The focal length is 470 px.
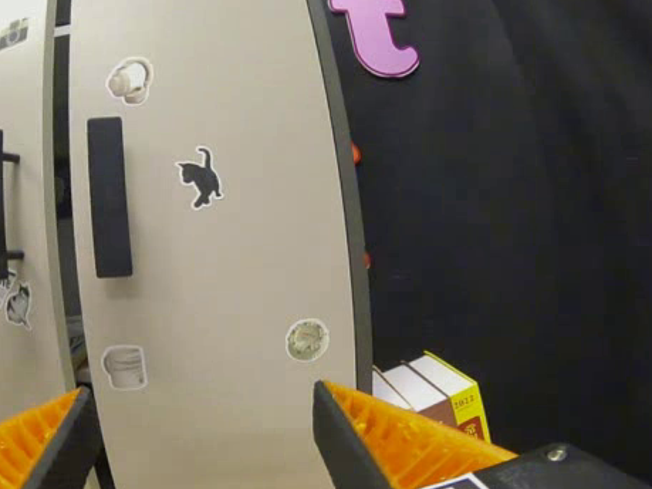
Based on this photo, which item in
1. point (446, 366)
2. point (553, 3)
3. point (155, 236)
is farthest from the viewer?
point (553, 3)

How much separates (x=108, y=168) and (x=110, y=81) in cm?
10.9

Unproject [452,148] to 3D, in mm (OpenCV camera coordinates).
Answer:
(299, -233, 994)

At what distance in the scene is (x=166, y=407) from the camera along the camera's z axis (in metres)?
0.394

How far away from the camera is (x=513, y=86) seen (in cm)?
103.6

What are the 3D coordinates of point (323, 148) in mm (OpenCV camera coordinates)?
(-1, -108, 449)

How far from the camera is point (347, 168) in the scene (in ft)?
1.509

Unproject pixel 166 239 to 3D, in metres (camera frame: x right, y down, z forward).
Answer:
(-0.141, -0.003, 0.388)

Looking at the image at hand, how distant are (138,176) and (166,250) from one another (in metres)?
0.081

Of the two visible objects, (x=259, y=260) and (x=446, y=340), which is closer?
(x=259, y=260)

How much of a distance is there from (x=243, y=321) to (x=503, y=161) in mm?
839

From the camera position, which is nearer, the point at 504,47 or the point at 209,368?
the point at 209,368

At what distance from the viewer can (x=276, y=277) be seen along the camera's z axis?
0.428 meters

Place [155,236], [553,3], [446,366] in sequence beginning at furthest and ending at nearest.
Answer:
[553,3] > [446,366] > [155,236]

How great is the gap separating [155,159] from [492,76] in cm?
95.1

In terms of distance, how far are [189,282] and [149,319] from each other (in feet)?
0.176

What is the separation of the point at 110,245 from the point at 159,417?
20.1 cm

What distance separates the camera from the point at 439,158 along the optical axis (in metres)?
0.987

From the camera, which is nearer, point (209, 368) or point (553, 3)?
point (209, 368)

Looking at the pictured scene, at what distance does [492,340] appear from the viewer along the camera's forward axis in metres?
1.003

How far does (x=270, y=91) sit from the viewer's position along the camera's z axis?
42.9 centimetres

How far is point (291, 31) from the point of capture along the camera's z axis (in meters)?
0.442

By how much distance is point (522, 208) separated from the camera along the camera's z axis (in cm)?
102.1
